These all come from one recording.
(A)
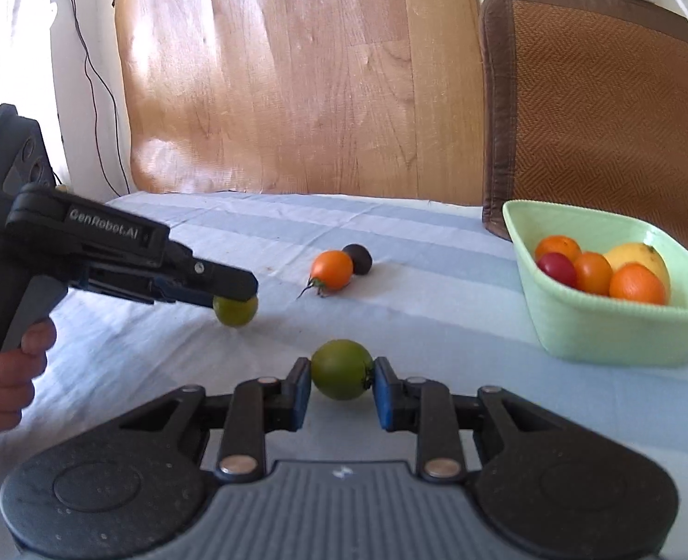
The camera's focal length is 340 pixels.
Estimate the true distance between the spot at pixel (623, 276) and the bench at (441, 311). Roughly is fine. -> Best guess: 12 cm.
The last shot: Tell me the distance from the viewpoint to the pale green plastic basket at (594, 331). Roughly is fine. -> It's about 15 cm away.
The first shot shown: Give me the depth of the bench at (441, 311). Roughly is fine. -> 23 cm from the camera.
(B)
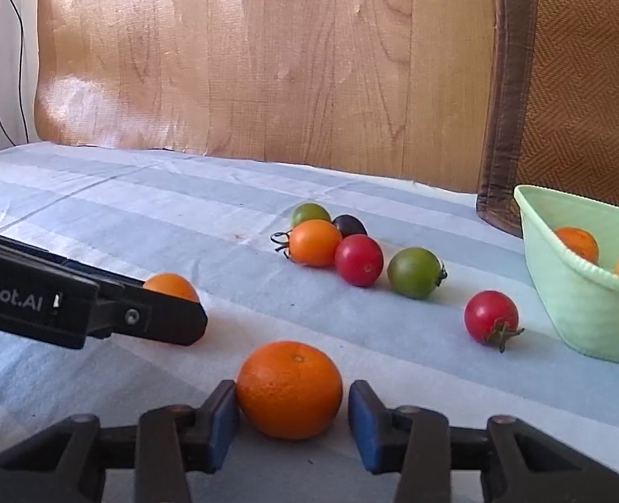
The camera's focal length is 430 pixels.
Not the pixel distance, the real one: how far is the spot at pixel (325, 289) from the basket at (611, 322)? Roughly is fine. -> roughly 16 cm
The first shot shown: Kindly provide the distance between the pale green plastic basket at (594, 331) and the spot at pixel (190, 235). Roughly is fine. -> About 41 cm.
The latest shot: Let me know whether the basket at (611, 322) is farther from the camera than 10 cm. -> Yep.
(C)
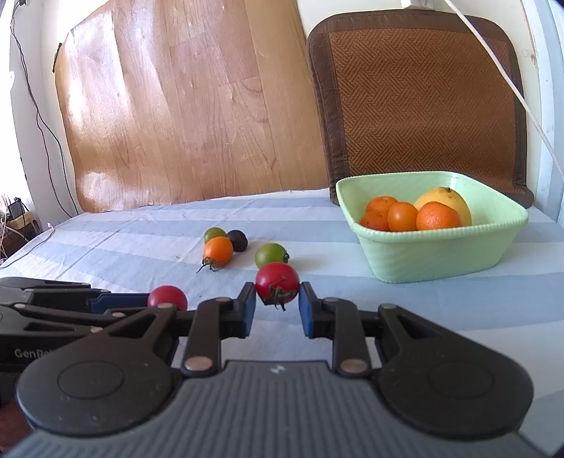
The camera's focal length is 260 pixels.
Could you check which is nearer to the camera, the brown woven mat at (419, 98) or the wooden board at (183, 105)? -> The brown woven mat is nearer.
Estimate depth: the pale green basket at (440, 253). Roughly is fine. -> The depth is 17 cm.
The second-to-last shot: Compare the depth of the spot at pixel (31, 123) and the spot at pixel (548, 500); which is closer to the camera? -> It's the spot at pixel (548, 500).
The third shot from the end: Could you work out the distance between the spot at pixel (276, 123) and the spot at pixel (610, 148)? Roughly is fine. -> Roughly 48 cm.
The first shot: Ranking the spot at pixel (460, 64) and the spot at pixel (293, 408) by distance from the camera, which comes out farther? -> Probably the spot at pixel (460, 64).
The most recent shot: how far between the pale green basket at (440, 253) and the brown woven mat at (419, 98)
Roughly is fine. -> 29 cm or so.
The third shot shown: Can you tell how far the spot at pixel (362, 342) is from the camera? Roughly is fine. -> Roughly 7 cm.
